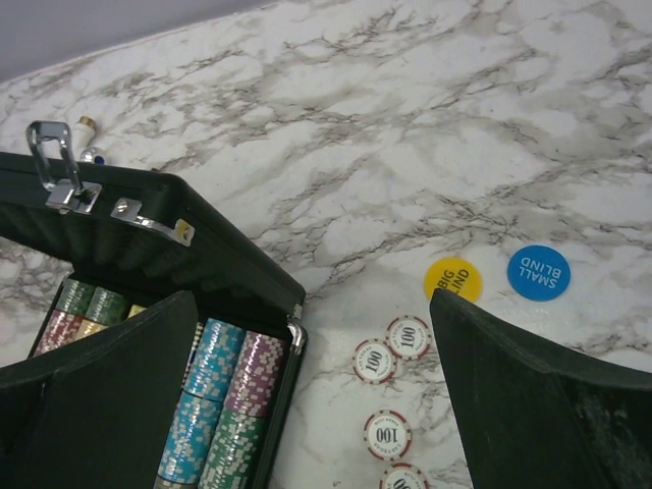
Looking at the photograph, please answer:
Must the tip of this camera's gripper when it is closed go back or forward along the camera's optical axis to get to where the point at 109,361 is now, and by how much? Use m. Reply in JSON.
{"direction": "back", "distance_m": 0.060}

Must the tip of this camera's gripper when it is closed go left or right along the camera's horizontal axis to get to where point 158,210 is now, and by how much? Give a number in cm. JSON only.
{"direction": "left", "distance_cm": 7.0}

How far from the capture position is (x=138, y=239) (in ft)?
0.91

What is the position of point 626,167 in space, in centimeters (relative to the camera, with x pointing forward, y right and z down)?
(36.2, 27.3, -7.2)

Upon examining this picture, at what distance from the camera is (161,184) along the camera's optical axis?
18.2cm

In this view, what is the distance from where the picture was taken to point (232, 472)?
0.32m

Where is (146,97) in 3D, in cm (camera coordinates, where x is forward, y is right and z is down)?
(57.0, -26.2, -21.5)

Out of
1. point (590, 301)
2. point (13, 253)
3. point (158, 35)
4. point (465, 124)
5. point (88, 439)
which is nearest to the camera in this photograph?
point (88, 439)

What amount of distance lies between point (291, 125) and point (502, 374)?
0.44 meters

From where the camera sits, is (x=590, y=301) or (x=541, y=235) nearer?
(x=590, y=301)

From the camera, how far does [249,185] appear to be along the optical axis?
46.9 cm

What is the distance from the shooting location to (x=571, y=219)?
1.181 ft

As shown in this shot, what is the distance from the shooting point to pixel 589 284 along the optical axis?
0.34m

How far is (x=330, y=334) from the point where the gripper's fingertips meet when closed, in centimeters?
24.4

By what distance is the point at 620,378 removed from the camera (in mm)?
65

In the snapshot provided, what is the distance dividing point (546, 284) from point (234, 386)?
0.28m

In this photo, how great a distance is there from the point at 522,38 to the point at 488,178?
17.9 centimetres

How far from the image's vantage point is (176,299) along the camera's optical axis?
0.433 feet

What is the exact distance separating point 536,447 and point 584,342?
0.31m

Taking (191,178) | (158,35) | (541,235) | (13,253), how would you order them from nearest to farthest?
(541,235) → (191,178) → (13,253) → (158,35)

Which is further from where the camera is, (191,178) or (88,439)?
(191,178)

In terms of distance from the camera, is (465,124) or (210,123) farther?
(210,123)

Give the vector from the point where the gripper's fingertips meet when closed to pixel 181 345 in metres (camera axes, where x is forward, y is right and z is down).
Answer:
(-0.017, -0.043, 0.013)

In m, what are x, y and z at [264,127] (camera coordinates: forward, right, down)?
(0.493, -0.079, -0.146)

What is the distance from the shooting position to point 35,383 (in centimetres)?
6.9

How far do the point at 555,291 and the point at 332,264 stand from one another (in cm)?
20.3

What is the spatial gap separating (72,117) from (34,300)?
282 millimetres
